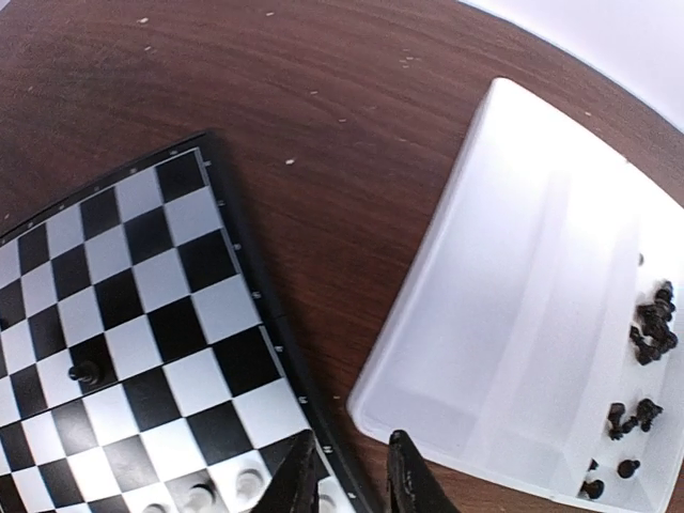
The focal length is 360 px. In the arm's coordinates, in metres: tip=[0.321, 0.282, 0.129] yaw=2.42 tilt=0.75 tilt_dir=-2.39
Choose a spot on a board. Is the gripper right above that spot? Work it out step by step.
Board: pixel (136, 278)
Going straight down, the gripper lands at: (335, 410)
Error right in the image: about -0.123 m
Error up in the image: about 0.073 m
Image right, in the arm's axes = (cos(yaw), sin(yaw)) = (cos(2.42), sin(2.42)) = (-0.751, 0.661)
Image up, in the arm's axes = (-sin(yaw), cos(yaw)) = (-0.661, -0.751)
Move = error right * image right + error up * image up = -0.123 * (-0.751, 0.661) + 0.073 * (-0.661, -0.751) = (0.044, -0.136) m
New position = tip + move = (0.321, 0.282) + (0.044, -0.136) = (0.365, 0.146) m
Distance to move = sqrt(0.044^2 + (-0.136)^2) = 0.143 m
Lined up (within 0.02 m)? 0.143 >= 0.02, so no
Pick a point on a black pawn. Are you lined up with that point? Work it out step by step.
Black pawn: pixel (627, 467)
Going straight down, the gripper lands at: (335, 410)
Error right in the image: about 0.227 m
Error up in the image: about -0.080 m
Image right, in the arm's axes = (cos(yaw), sin(yaw)) = (cos(2.42), sin(2.42)) = (-0.751, 0.661)
Image up, in the arm's axes = (-sin(yaw), cos(yaw)) = (-0.661, -0.751)
Move = error right * image right + error up * image up = 0.227 * (-0.751, 0.661) + (-0.080) * (-0.661, -0.751) = (-0.118, 0.210) m
New position = tip + move = (0.321, 0.282) + (-0.118, 0.210) = (0.203, 0.492) m
Distance to move = sqrt((-0.118)^2 + 0.210^2) = 0.241 m
Lined up (within 0.02 m)? 0.241 >= 0.02, so no
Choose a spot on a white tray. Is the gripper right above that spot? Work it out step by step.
White tray: pixel (502, 360)
Going straight down, the gripper lands at: (335, 410)
Error right in the image: about 0.111 m
Error up in the image: about 0.024 m
Image right, in the arm's axes = (cos(yaw), sin(yaw)) = (cos(2.42), sin(2.42)) = (-0.751, 0.661)
Image up, in the arm's axes = (-sin(yaw), cos(yaw)) = (-0.661, -0.751)
Move = error right * image right + error up * image up = 0.111 * (-0.751, 0.661) + 0.024 * (-0.661, -0.751) = (-0.099, 0.055) m
New position = tip + move = (0.321, 0.282) + (-0.099, 0.055) = (0.222, 0.337) m
Distance to move = sqrt((-0.099)^2 + 0.055^2) = 0.113 m
Lined up (within 0.02 m)? 0.113 >= 0.02, so no
